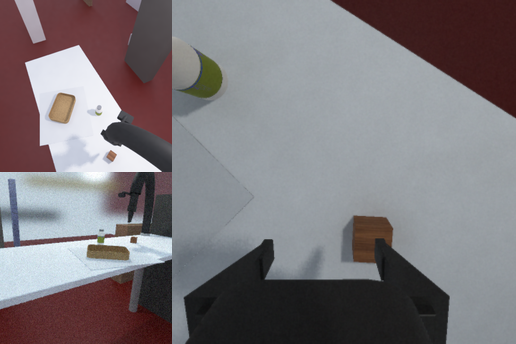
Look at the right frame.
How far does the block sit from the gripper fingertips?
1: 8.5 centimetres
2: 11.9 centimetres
2: 11.9 centimetres

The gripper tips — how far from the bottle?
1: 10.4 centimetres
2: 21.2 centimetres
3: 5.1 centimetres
2: 21.2 centimetres

